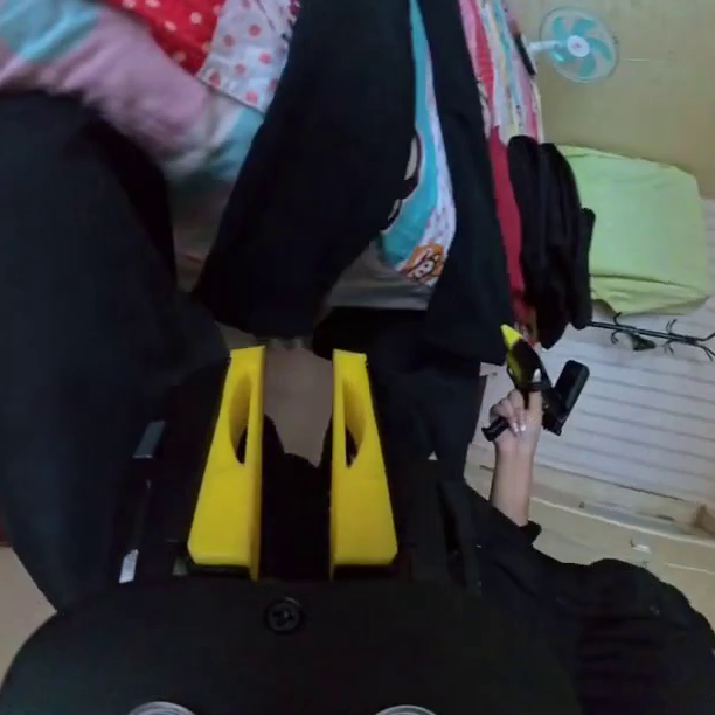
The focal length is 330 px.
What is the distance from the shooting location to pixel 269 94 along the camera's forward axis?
0.556 ft

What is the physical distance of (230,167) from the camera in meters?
0.197

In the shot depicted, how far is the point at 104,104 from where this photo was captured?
0.119 m

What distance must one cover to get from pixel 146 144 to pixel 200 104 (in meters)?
0.046

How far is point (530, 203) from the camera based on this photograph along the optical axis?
53.3cm

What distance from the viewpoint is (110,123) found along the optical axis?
0.132m

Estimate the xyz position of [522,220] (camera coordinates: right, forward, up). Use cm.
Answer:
(30.8, 54.4, 24.5)

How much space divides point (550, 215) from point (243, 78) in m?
0.562

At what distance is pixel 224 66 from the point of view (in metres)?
0.140

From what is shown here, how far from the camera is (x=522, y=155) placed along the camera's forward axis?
0.542 meters

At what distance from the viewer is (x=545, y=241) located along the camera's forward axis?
1.725ft

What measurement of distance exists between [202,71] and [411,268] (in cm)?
30.2

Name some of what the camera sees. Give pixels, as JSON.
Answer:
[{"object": "black pants", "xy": [341, 138]}, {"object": "wall fan", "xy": [580, 44]}]

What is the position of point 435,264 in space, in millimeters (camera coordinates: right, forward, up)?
(100, 407, 116)
